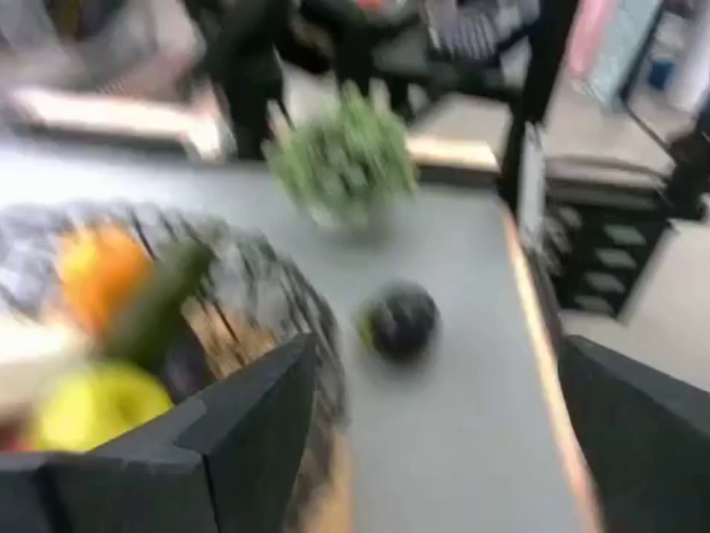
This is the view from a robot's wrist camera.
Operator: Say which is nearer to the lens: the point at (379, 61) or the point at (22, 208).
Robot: point at (22, 208)
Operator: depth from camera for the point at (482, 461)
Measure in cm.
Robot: 33
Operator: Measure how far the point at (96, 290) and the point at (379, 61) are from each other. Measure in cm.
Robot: 81
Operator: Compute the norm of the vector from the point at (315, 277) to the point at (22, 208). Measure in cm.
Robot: 35
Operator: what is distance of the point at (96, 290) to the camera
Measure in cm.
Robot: 32
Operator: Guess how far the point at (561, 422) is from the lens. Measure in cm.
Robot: 36
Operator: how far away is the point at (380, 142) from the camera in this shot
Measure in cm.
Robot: 48
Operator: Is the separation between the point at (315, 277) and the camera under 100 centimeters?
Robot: yes
